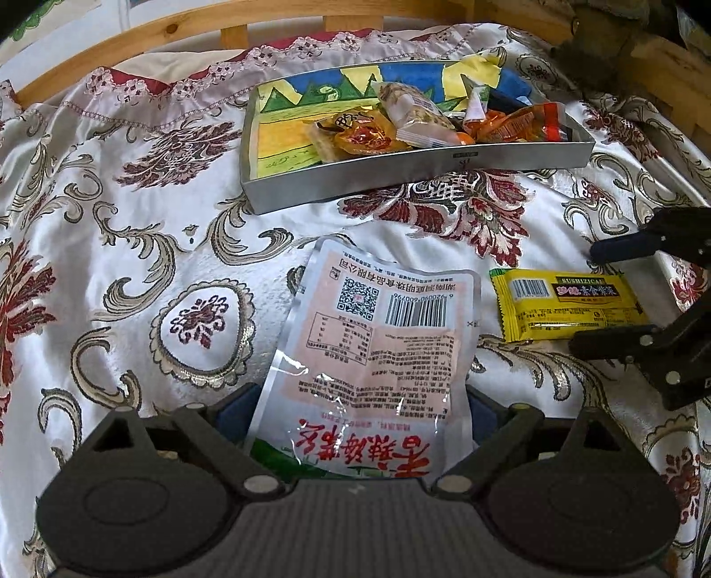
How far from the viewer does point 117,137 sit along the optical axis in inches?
12.91

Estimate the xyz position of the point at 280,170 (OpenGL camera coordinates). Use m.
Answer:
(-0.074, 0.131, -0.287)

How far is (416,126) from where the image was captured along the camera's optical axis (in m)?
0.229

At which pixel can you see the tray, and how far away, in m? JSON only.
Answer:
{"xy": [418, 173], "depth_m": 0.249}

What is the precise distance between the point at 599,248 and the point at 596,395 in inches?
4.45

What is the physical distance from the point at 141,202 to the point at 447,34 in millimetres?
582

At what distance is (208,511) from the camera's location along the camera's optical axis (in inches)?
1.85

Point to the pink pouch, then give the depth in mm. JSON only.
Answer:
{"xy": [373, 351], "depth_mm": 155}

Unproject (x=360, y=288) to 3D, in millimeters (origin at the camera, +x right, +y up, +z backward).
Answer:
(1, 10, -171)

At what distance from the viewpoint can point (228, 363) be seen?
0.452 ft

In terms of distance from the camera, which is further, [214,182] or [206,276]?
[214,182]

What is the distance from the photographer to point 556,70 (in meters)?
0.325

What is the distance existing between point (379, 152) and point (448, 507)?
249 mm

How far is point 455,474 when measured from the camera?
0.204 feet

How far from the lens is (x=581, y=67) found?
269 mm

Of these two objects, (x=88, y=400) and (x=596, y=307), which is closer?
(x=88, y=400)

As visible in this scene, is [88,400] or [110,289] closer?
[88,400]

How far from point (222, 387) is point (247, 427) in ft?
0.072

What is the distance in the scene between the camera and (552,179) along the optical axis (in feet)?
0.871
